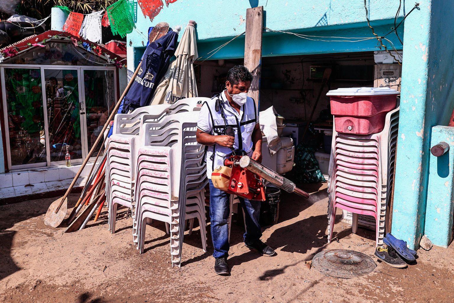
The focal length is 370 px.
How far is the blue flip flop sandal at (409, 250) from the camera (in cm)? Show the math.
Opposite edges: (383, 237), (417, 253)
Actual size across the line of sight ~ 40.6 cm
Apparent size = sqrt((417 - 383)**2 + (253 - 237)**2) = 38 px
Depth = focal length * actual size / apparent size = 370 * 40.6 / 38 = 395.3 cm
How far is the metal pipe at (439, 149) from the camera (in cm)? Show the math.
Opposite edges: (432, 154), (448, 144)
Actual size across the line of sight ~ 20.5 cm
Apparent size = sqrt((448 - 432)**2 + (154 - 144)**2) = 19 px
Depth = focal length * actual size / apparent size = 370 * 20.5 / 19 = 399.2 cm
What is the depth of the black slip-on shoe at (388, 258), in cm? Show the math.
Opposite edges: (376, 247), (406, 266)
Actual size across the line of sight ~ 38.0 cm
Apparent size = sqrt((406 - 376)**2 + (266 - 247)**2) = 36 px
Depth = focal length * actual size / apparent size = 370 * 38.0 / 36 = 390.6 cm
